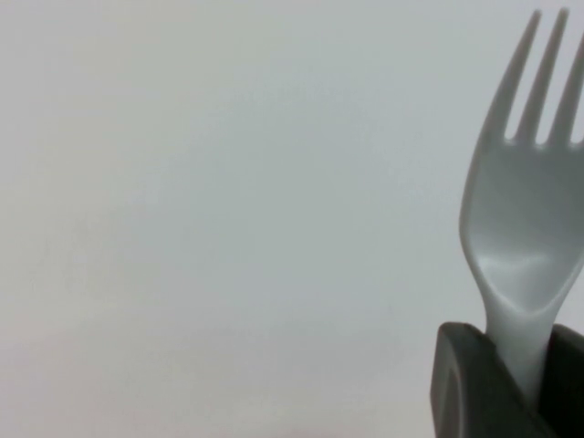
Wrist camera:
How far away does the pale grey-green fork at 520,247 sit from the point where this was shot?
13.0 cm

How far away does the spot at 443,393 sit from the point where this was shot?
10.5 cm

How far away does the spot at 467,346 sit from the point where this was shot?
9.8 cm

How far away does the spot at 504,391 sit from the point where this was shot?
8.3 cm

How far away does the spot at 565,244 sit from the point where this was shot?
13.0 cm

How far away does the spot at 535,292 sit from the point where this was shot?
12.7 cm

